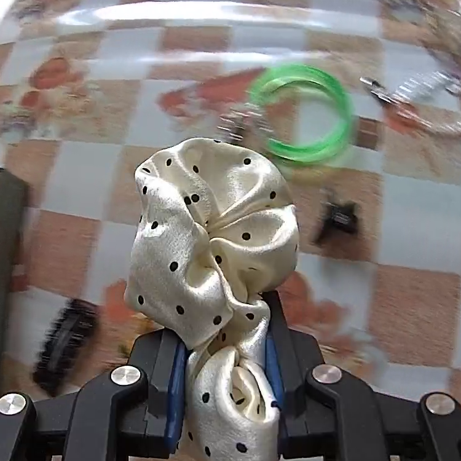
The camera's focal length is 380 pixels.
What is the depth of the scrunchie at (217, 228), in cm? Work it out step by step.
Real size ≈ 4.0 cm
Opposite edges: (125, 300), (269, 313)
Size in pixels = sqrt((269 - 125)^2 + (313 - 300)^2) = 145 px
Distance = focal length * real size / size in pixels = 380 * 4.0 / 145 = 10.5 cm
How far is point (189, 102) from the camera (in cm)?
29.6
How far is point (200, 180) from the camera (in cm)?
11.0
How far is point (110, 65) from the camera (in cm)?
32.6
